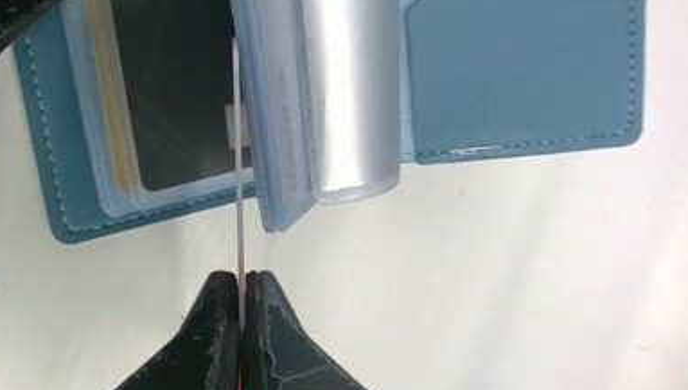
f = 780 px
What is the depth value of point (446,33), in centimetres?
19.4 centimetres
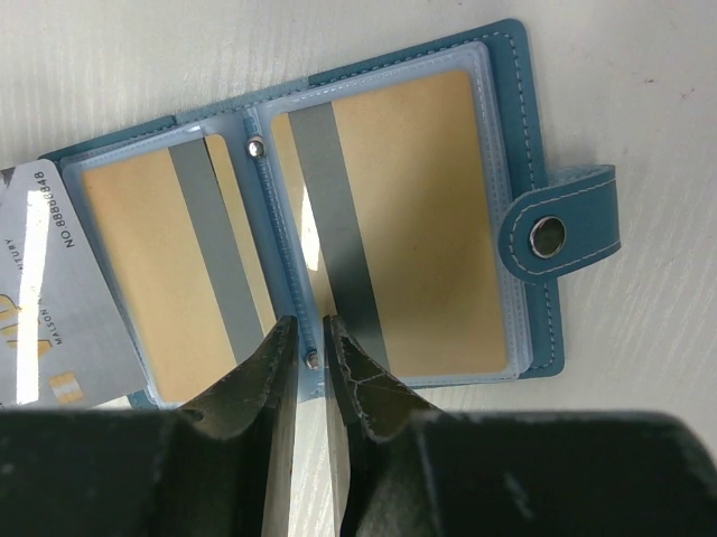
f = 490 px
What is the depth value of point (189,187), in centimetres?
14.2 centimetres
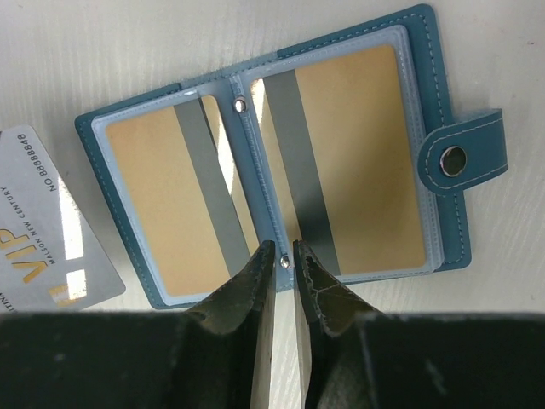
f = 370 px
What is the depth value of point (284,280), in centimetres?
16.9 centimetres
